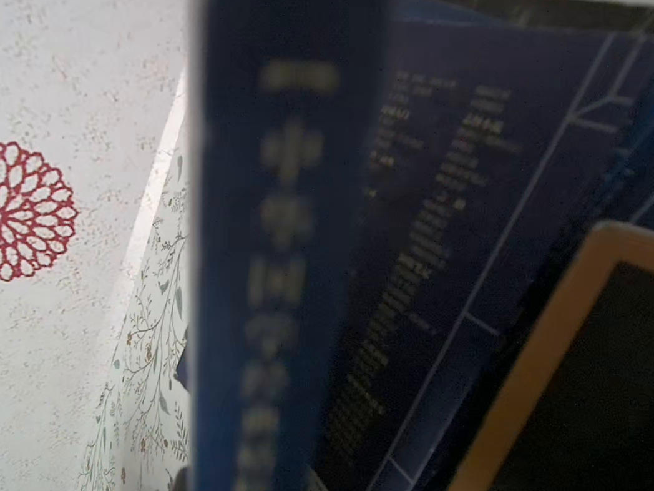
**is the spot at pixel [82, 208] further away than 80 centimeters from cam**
No.

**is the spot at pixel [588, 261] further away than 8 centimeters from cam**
Yes.

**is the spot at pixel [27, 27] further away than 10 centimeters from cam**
Yes.

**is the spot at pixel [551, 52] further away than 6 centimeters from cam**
Yes.

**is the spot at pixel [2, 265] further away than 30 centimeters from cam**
Yes.

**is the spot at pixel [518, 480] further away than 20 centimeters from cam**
No.

